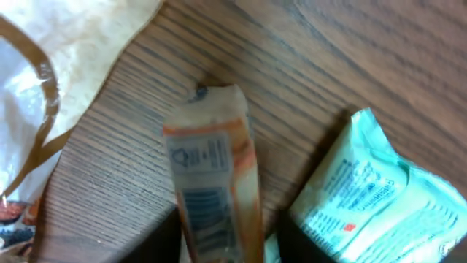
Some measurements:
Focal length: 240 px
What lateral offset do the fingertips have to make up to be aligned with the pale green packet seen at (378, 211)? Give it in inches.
To line the gripper up with the pale green packet seen at (378, 211), it needs to move 2.6 in to the right.
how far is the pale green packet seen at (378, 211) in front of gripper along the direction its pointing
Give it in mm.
Along the gripper's pointing direction, the pale green packet seen at (378, 211) lies ahead of the fingertips by 9 mm.
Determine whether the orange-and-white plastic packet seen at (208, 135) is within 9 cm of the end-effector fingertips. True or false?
True
